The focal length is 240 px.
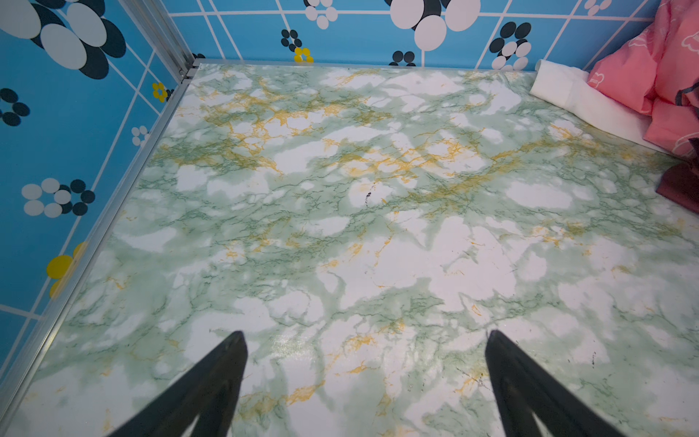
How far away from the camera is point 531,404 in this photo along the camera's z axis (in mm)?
69

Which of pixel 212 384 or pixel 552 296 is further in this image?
pixel 552 296

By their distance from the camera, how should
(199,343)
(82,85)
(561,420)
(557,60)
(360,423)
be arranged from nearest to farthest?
(561,420), (360,423), (199,343), (82,85), (557,60)

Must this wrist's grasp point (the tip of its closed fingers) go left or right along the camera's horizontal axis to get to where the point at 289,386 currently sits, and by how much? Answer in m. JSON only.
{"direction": "left", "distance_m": 0.068}

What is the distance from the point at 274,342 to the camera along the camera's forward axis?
0.815 ft

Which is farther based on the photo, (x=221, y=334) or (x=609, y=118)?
(x=609, y=118)

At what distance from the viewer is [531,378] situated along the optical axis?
0.07 m

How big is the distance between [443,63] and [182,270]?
1.723 ft

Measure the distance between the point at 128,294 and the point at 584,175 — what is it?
593 mm

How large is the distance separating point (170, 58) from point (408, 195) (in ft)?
1.60

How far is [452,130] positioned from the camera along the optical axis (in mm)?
380

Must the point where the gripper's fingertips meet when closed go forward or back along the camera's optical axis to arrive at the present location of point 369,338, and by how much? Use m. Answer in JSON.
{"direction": "forward", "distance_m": 0.157}

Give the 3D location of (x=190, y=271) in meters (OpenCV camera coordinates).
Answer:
(-0.196, 0.070, 0.279)

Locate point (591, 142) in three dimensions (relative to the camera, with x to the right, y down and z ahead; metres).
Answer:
(0.353, -0.089, 0.374)

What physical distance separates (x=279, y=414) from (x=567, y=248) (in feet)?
1.18

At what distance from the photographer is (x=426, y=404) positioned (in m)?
0.23

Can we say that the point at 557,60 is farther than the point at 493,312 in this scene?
Yes

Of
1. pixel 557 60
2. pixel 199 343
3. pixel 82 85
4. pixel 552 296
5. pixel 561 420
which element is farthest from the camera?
pixel 557 60

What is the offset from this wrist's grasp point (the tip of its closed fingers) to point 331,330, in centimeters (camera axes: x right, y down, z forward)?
(-3.1, 7.1, 16.0)

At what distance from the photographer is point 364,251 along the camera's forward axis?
29.1cm

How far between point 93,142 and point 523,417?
1.722 feet

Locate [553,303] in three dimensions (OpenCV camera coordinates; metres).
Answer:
(0.211, 0.102, 0.270)

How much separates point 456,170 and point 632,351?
10.01 inches

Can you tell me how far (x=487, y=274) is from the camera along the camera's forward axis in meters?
0.28

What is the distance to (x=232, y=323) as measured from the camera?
256 millimetres

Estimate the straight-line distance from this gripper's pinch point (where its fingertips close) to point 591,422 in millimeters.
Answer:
66
